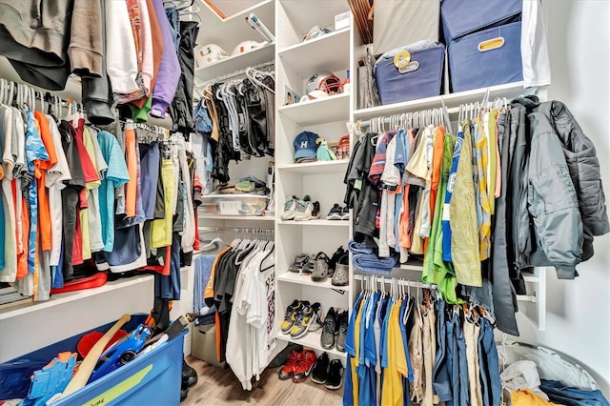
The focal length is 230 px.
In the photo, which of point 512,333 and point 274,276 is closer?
point 512,333

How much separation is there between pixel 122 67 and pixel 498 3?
1.58m

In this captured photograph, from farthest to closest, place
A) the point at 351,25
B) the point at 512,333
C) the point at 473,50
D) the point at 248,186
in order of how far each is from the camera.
the point at 248,186
the point at 351,25
the point at 473,50
the point at 512,333

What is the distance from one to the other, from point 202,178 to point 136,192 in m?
0.70

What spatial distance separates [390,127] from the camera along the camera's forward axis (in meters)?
1.37

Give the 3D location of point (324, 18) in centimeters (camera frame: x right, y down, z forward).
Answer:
(14, -134, 170)

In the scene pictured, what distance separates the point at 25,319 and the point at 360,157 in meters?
1.69

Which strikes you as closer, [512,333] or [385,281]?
[512,333]

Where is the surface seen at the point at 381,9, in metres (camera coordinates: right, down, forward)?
(0.43, -1.09, 1.32)

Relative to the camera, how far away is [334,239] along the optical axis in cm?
178

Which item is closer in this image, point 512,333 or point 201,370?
point 512,333

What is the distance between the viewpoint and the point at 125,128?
1.06 metres

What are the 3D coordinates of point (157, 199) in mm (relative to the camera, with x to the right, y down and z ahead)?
(-665, -15, 1058)

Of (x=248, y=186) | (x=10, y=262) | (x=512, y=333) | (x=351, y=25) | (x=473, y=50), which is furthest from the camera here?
(x=248, y=186)

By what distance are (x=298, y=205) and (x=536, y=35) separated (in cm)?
137

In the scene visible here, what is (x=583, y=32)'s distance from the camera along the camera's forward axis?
46.1 inches

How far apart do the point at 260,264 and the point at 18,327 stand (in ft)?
3.54

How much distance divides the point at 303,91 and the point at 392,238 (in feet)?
4.62

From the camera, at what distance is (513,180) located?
949 millimetres

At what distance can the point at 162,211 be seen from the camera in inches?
41.9

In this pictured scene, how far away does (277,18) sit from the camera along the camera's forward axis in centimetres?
157

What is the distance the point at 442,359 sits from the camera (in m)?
1.15

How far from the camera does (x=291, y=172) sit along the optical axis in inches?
67.9
